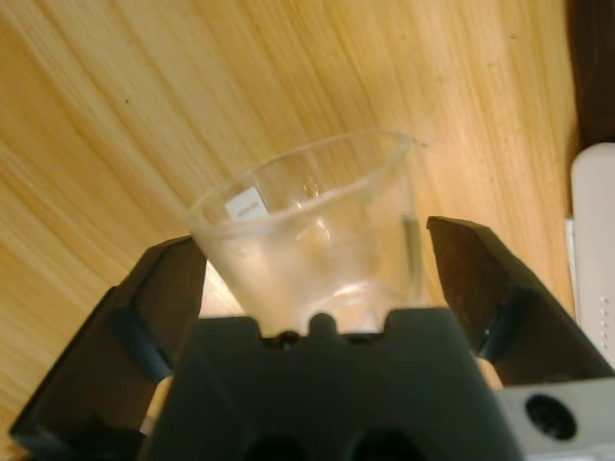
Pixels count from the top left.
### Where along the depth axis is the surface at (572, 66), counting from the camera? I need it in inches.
5.3 in

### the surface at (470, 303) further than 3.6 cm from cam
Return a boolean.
True

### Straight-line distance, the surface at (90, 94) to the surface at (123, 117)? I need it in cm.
1.2 cm

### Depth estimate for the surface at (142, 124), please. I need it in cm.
10.7 cm

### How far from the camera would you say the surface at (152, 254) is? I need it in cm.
8.8 cm

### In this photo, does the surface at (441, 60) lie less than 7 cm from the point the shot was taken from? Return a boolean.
False

